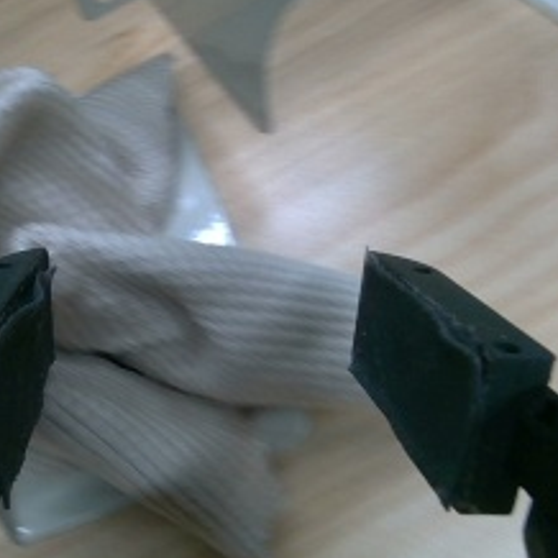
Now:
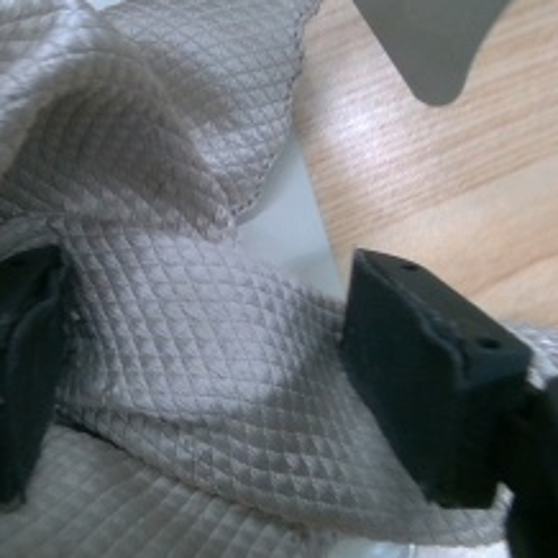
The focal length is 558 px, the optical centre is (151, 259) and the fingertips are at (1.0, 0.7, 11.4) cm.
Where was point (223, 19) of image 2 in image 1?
[121, 111]
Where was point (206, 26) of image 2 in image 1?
[112, 117]
